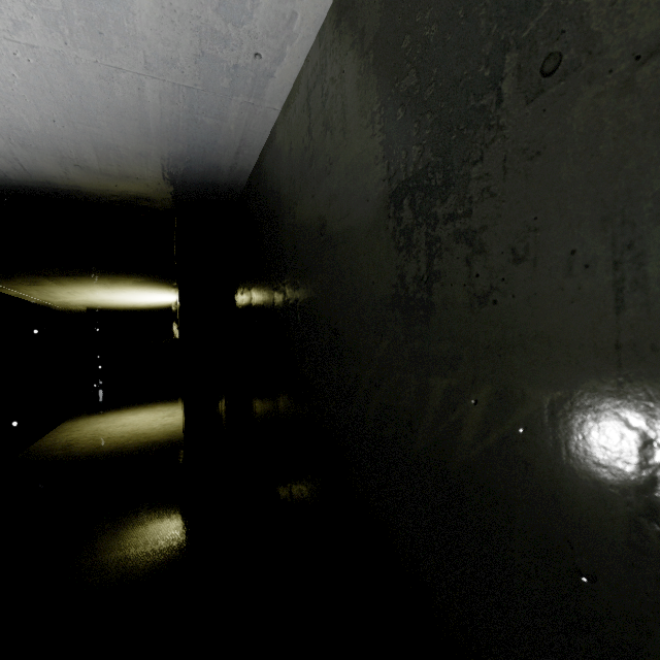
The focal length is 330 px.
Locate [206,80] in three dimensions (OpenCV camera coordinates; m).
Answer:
(-0.68, -1.37, 1.81)

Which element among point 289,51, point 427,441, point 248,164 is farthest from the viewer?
point 248,164

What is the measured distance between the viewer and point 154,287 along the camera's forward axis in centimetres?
793

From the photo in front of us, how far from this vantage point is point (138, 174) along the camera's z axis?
108 inches

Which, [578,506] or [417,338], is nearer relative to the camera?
[578,506]

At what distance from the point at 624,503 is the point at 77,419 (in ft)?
41.7

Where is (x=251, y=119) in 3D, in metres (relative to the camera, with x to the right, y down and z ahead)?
(-0.51, -1.37, 2.14)

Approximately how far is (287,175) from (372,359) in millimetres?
1348

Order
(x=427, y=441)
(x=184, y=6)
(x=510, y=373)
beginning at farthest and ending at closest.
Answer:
(x=184, y=6)
(x=427, y=441)
(x=510, y=373)

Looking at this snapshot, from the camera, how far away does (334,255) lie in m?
1.48

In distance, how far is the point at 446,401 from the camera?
36.0 inches

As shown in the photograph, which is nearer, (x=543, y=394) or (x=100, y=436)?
(x=543, y=394)

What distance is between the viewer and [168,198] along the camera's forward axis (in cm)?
323

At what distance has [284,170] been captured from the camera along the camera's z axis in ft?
6.66

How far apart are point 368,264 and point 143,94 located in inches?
69.2

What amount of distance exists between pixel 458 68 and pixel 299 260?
1171mm

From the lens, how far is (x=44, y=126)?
6.90 ft

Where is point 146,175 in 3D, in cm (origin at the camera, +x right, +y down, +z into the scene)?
(-154, -130, 278)

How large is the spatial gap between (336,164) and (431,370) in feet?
3.25

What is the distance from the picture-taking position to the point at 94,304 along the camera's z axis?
34.1 feet

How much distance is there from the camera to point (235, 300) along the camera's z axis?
361 centimetres

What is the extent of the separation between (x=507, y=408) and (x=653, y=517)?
28 centimetres

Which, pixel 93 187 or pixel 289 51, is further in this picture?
pixel 93 187
